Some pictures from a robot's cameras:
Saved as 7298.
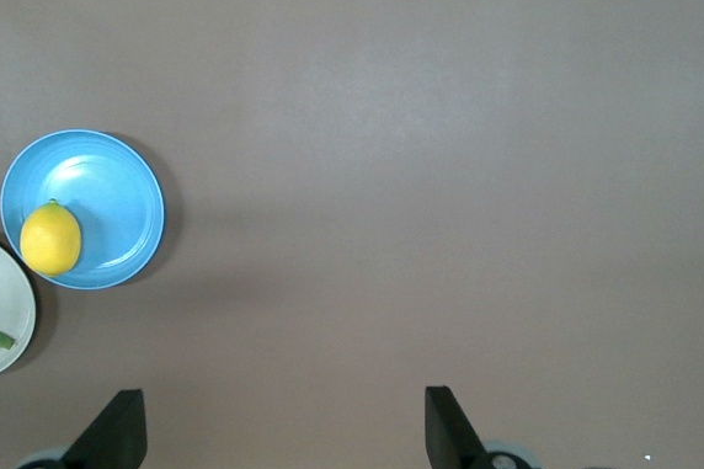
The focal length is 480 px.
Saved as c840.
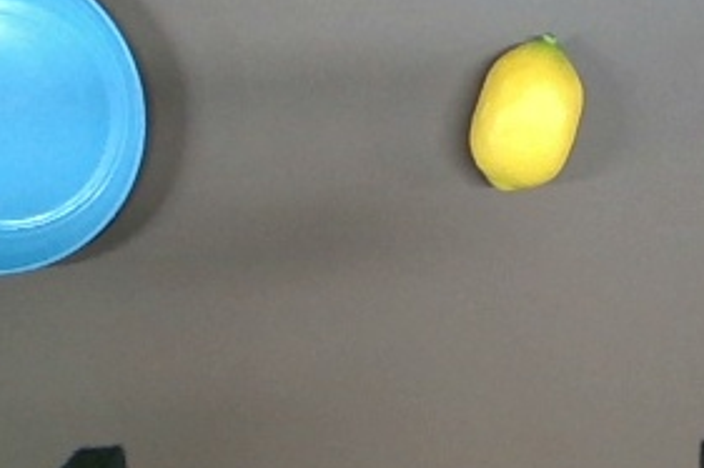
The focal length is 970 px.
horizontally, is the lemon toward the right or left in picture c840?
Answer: right
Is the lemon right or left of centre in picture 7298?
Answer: left
